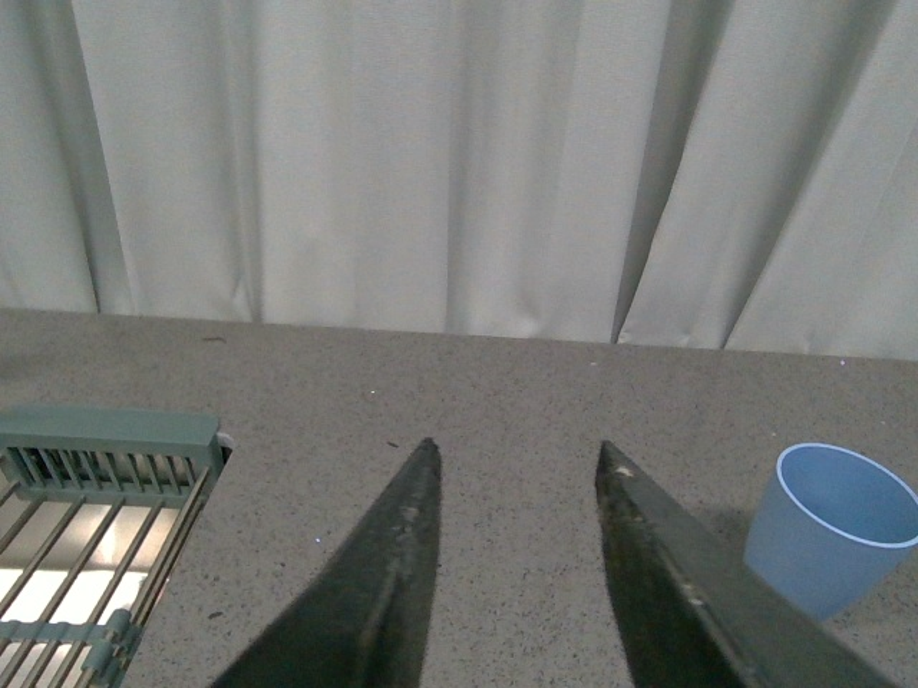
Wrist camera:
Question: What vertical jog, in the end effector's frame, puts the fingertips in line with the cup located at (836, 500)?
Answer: down by 0.200 m

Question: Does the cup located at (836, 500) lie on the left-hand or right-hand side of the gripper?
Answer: right

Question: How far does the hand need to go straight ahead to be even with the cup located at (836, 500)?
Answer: about 0.191 m

